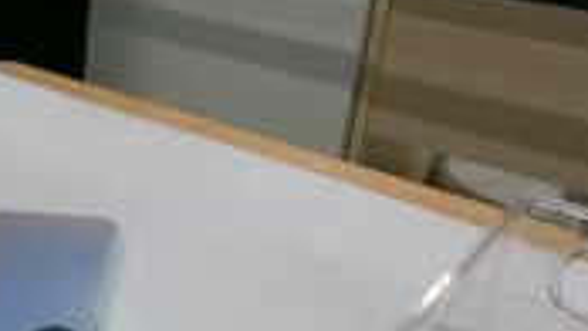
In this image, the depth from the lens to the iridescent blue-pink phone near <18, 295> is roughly 30.5 centimetres.
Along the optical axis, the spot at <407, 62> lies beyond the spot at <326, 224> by 115.1 centimetres.
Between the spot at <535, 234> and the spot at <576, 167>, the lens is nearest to the spot at <535, 234>.
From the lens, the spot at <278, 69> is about 170.3 centimetres away.
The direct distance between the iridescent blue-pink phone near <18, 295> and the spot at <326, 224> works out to 19.4 centimetres.
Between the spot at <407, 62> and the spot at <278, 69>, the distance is 28.8 centimetres.
